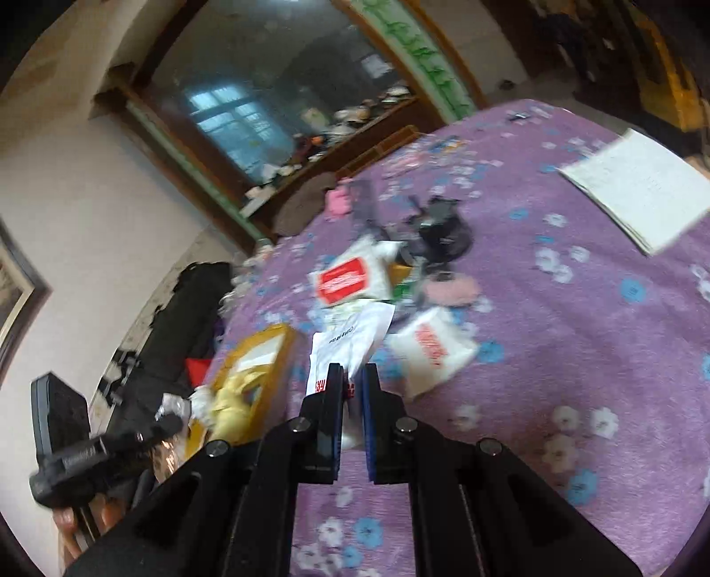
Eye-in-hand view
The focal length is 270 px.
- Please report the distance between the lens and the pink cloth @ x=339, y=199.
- ~65.5 centimeters
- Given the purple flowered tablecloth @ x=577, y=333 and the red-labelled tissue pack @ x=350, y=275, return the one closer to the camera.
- the purple flowered tablecloth
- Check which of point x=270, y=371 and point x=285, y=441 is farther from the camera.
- point x=270, y=371
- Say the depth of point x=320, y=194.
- ~75.5 centimeters
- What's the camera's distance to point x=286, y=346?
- ~34.4 centimeters
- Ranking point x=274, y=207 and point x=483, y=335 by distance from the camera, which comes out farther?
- point x=274, y=207
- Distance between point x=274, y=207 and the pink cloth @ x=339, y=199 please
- ~98.6 centimeters
